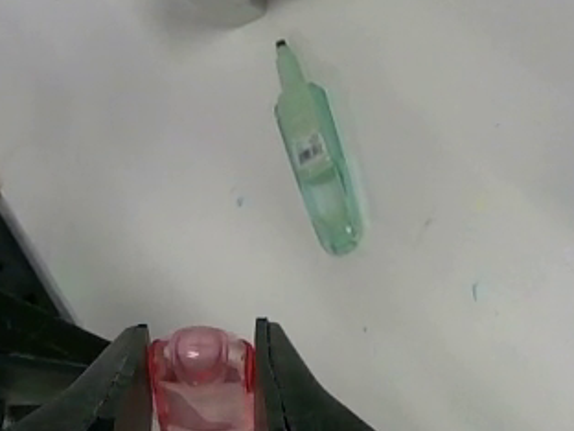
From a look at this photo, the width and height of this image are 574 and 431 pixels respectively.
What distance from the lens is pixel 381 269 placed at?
0.329 metres

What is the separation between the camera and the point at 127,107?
17.57 inches

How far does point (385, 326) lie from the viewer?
1.064 ft

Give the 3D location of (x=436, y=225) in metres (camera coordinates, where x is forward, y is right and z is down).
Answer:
(0.318, 0.064, 0.005)

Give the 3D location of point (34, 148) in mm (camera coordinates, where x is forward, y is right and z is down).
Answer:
(498, -177, -47)

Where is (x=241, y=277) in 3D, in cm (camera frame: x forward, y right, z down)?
(37.5, -2.4, 3.2)

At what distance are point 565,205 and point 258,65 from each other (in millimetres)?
177

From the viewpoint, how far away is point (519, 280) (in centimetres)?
29.4

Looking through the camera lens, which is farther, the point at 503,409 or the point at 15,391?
the point at 503,409

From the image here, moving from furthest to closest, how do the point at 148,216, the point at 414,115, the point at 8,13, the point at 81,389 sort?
the point at 8,13 > the point at 148,216 > the point at 414,115 > the point at 81,389

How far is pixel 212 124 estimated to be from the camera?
404 mm

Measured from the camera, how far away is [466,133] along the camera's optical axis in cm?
31.7

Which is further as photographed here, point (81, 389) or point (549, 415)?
point (549, 415)

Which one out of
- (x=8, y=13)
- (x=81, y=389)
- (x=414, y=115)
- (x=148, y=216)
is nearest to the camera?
(x=81, y=389)

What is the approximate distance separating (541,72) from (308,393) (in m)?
0.237

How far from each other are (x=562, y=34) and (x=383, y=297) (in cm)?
13.0

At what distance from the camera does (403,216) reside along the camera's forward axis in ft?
1.074

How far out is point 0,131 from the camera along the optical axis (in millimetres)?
526

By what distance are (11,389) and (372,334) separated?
18.8 centimetres

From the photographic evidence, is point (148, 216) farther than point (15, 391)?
Yes

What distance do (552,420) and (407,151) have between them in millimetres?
127

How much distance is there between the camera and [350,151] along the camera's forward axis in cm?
34.9

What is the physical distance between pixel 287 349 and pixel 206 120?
0.954 ft
